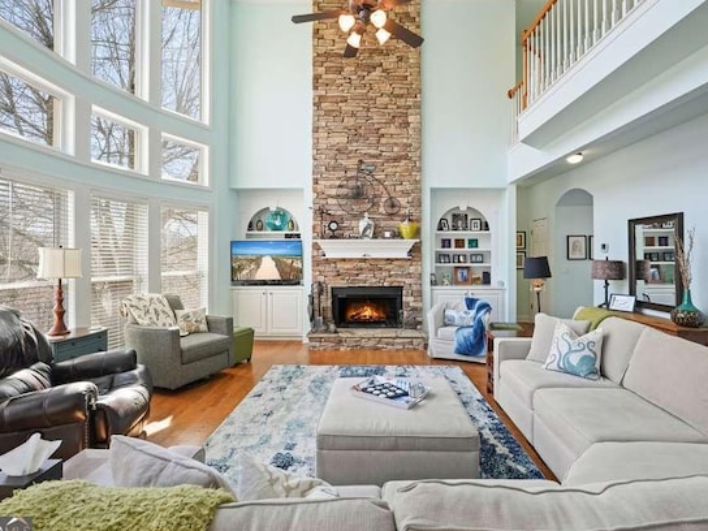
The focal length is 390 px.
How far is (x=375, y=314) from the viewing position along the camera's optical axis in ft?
20.9

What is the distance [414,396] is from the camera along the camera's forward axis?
2427 mm

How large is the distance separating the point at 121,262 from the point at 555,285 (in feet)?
22.4

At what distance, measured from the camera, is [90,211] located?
4.13 m

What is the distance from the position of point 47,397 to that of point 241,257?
4.36 m

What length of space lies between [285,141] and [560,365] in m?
5.13

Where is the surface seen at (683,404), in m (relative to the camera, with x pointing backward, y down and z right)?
(-2.02, 0.75, 1.78)

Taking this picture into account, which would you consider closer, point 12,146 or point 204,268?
point 12,146

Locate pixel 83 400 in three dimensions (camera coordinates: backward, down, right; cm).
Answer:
(-225, 77, -154)

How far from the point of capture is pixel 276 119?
6.28m

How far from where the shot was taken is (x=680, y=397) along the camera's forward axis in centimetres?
206

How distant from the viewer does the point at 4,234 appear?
3.28 meters

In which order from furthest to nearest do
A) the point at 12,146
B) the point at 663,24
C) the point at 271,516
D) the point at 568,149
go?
the point at 568,149
the point at 12,146
the point at 663,24
the point at 271,516

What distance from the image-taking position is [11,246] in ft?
11.0

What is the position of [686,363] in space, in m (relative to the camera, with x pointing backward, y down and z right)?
(-2.10, 0.55, 1.86)

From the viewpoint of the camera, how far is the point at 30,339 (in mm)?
2787

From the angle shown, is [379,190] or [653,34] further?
[379,190]

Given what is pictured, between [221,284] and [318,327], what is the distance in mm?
1678

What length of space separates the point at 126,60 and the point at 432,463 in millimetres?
5393

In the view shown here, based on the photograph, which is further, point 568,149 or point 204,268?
point 204,268

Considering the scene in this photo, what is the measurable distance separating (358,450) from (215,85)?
5.79 metres

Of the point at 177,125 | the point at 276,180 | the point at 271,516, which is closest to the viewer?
the point at 271,516

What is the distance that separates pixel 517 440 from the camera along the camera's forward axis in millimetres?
2780
